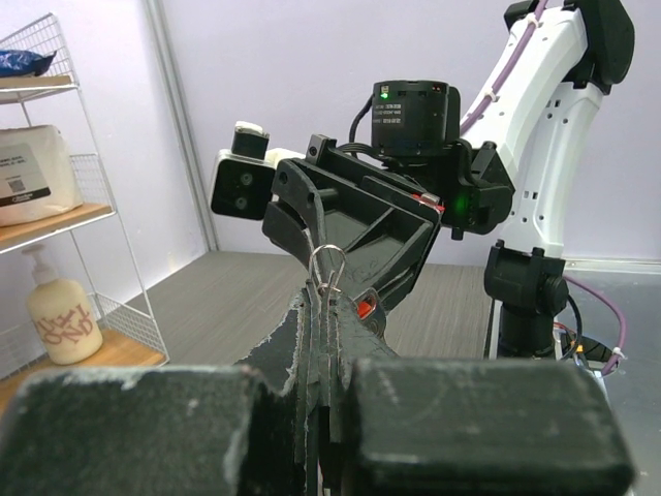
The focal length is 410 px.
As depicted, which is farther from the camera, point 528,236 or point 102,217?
point 102,217

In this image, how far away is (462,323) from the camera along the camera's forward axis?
2.038ft

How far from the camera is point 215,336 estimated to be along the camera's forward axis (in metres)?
0.673

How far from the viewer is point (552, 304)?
0.463 meters

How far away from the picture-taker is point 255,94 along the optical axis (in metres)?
0.877

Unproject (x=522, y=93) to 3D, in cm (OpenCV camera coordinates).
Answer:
(17.2, -14.1, 36.2)

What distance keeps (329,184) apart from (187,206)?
86.4 cm

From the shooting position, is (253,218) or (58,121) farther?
(58,121)

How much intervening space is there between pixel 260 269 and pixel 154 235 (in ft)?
0.851

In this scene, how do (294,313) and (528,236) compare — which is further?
(528,236)

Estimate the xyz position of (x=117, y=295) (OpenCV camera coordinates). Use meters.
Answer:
(-0.448, 0.094, 0.843)

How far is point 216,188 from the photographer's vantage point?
0.888 feet

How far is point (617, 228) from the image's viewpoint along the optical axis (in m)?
0.717

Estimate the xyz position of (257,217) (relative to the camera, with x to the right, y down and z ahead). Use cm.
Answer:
(-5.3, -2.3, 29.1)

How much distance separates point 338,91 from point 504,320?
53.8cm

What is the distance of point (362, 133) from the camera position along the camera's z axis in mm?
815

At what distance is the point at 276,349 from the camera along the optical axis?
0.278 ft

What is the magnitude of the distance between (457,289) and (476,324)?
0.368ft

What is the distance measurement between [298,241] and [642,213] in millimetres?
724

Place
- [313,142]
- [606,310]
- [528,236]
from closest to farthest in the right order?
[313,142] → [528,236] → [606,310]

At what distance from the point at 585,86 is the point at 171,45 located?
33.48 inches

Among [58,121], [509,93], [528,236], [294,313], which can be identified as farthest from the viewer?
[58,121]

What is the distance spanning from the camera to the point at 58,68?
0.517 m
